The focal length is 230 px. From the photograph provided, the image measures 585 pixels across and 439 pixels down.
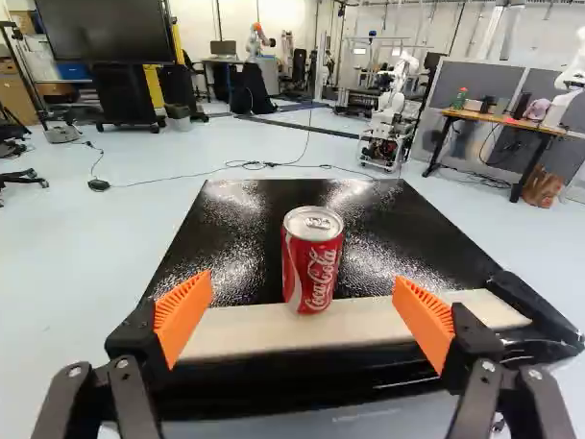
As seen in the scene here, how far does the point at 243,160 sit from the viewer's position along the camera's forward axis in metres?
2.92

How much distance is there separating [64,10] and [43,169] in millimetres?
1861

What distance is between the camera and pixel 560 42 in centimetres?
500.8

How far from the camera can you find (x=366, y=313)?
0.24 m

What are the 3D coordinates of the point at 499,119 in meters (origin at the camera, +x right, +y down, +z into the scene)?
(2.140, -1.032, 2.255)

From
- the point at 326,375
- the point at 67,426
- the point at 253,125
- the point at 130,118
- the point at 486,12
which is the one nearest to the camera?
the point at 67,426

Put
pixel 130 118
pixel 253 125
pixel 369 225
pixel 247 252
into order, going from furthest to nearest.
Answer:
pixel 253 125, pixel 130 118, pixel 369 225, pixel 247 252

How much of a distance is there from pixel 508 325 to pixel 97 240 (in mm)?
2019

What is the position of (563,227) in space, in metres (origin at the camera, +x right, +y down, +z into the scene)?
(2.452, 0.066, 1.880)

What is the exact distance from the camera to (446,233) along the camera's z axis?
1.217ft

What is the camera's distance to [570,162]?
2.22 meters

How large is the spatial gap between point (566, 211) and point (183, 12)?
750.9cm

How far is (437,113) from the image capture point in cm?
290.1

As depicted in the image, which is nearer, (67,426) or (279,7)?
(67,426)

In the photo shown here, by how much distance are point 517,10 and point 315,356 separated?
3946mm

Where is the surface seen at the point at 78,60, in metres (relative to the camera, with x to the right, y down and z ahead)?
(-2.685, -2.002, 3.015)

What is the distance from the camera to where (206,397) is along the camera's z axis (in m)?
0.20

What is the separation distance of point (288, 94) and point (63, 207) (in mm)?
7170

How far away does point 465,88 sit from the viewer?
8.145ft

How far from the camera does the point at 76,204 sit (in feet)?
6.39

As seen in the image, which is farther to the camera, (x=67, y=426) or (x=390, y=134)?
(x=390, y=134)

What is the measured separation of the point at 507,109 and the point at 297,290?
349.6 cm

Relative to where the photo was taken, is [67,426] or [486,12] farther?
[486,12]
